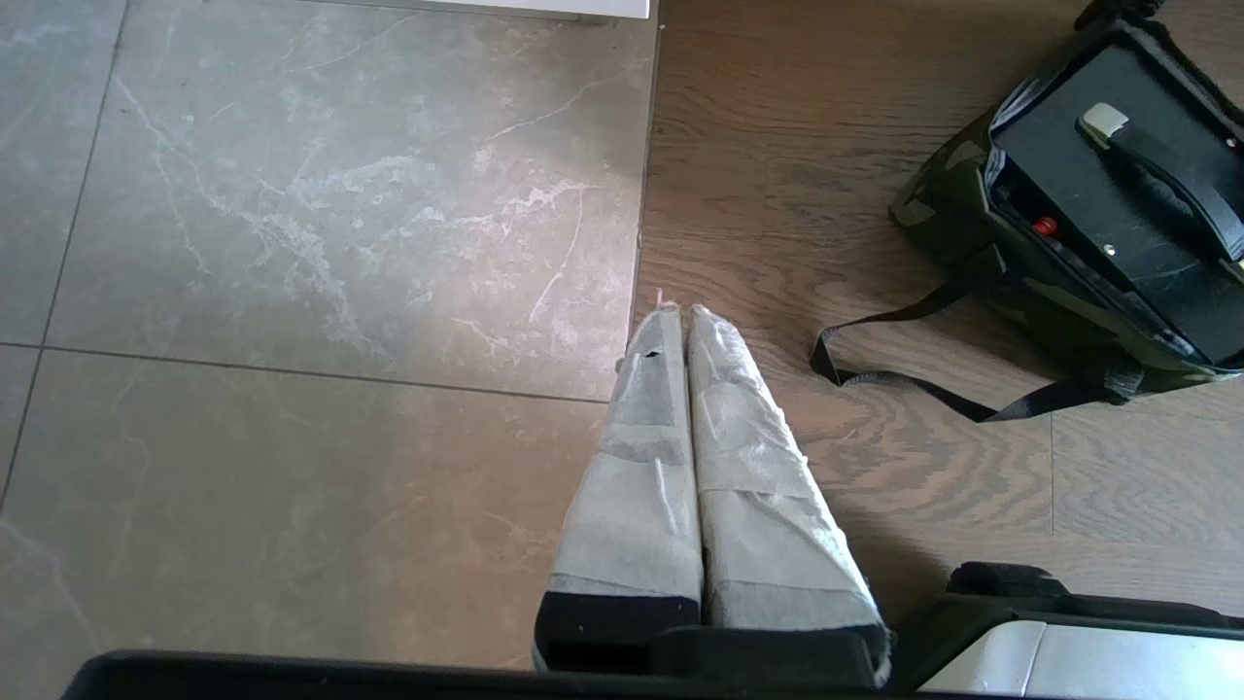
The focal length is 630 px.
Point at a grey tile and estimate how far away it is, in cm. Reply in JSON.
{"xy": [361, 215], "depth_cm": 66.4}
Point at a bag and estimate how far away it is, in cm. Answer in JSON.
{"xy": [1073, 202], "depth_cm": 51.4}
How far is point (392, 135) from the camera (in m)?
0.68
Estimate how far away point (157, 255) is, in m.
0.66
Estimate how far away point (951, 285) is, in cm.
57.6
